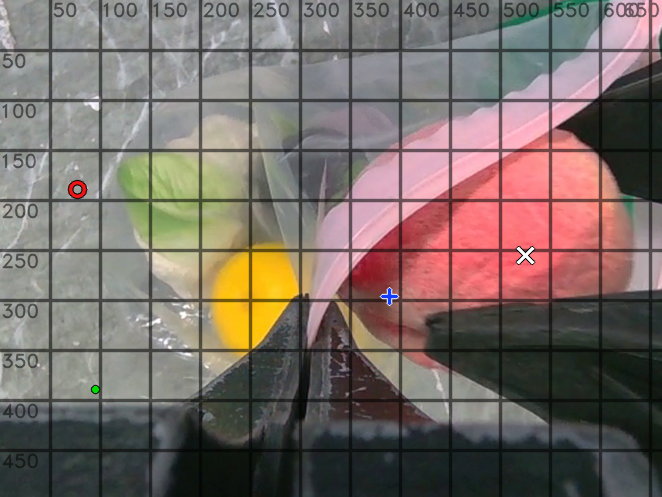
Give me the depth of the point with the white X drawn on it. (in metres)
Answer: 0.122
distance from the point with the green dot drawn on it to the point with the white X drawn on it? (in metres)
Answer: 0.333
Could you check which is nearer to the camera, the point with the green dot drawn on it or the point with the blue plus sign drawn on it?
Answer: point with the blue plus sign drawn on it
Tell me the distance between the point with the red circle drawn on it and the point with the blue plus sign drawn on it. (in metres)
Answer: 0.323
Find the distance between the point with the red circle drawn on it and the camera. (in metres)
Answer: 0.394
